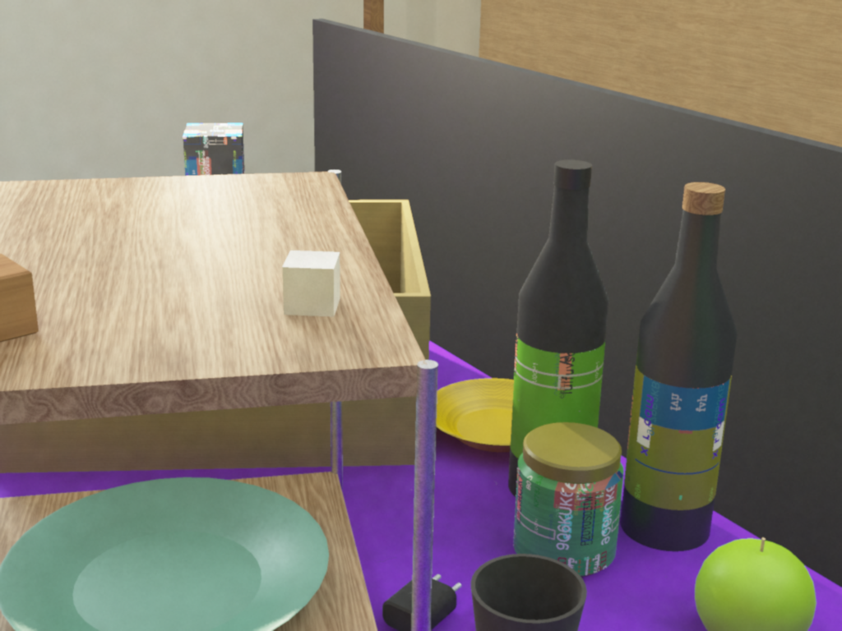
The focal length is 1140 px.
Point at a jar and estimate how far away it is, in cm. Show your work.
Pixel: (569, 495)
Edges: (516, 493), (620, 504)
Apparent size = √((620 − 516)² + (504 − 493)²) = 105 px
Physical size ≈ 8.1 cm
Distance from the camera = focal length × physical size ÷ apparent size = 1140 × 8.1 ÷ 105 = 87.9 cm
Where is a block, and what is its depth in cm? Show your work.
Pixel: (311, 283)
Edges: (311, 251), (311, 315)
Apparent size = 315 − 251 = 64 px
Physical size ≈ 3.6 cm
Distance from the camera = focal length × physical size ÷ apparent size = 1140 × 3.6 ÷ 64 = 64.1 cm
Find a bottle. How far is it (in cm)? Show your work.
Pixel: (560, 321)
Edges: (517, 326), (605, 333)
Apparent size = √((605 − 517)² + (333 − 326)²) = 88 px
Physical size ≈ 7.4 cm
Distance from the camera = focal length × physical size ÷ apparent size = 1140 × 7.4 ÷ 88 = 95.9 cm
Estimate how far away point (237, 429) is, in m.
1.039
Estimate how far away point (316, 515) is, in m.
0.950
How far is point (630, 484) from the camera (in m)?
0.948
